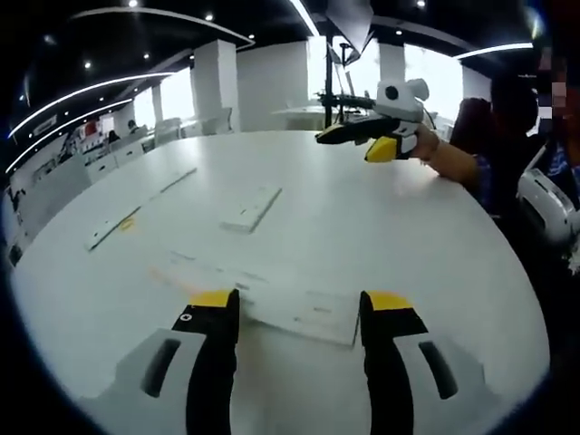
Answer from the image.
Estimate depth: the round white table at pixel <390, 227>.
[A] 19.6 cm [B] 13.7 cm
[A]
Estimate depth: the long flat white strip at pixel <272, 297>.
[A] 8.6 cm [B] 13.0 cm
[B]
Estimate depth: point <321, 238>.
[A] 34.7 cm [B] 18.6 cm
[B]
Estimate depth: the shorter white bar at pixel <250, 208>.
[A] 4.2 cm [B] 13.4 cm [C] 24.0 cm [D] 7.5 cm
[C]
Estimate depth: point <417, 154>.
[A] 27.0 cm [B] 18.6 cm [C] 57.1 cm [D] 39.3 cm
[A]
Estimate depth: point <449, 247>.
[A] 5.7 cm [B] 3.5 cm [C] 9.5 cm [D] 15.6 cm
[D]
